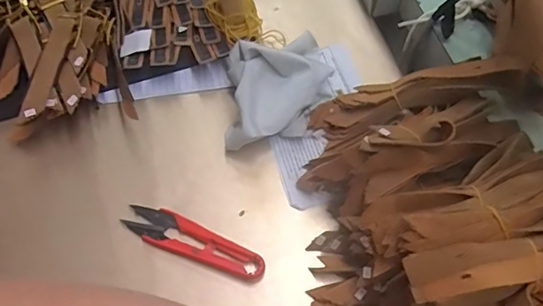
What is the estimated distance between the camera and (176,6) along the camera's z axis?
0.464 metres

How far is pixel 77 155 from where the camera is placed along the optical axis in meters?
0.428

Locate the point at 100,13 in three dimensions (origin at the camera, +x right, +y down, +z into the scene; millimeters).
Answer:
(-150, -122, 440)

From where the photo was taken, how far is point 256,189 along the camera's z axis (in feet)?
1.367

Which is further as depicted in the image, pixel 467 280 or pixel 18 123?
pixel 18 123

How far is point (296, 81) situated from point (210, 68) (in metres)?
0.091

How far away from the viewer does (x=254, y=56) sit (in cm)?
44.0

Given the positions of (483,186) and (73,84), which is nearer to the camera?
(483,186)

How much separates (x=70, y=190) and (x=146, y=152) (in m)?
0.069

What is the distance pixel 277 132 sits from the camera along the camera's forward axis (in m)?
0.426

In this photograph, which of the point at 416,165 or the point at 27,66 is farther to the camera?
the point at 27,66

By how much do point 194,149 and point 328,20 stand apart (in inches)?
7.49

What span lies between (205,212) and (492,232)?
21.4cm

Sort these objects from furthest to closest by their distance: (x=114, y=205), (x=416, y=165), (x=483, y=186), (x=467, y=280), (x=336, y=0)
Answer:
(x=336, y=0)
(x=114, y=205)
(x=416, y=165)
(x=483, y=186)
(x=467, y=280)

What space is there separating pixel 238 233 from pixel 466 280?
0.591 ft

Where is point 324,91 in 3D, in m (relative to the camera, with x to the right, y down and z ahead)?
(0.047, -0.055, 0.451)

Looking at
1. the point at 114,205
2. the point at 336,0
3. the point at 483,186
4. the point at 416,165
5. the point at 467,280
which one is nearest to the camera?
the point at 467,280

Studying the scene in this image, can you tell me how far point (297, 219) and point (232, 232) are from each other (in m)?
0.053

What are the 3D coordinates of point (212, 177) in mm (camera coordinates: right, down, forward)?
(-50, 20, 423)

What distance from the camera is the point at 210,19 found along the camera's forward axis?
45.5cm

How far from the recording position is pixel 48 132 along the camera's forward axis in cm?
43.3

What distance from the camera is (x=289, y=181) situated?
1.384 ft

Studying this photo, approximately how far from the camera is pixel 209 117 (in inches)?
17.73
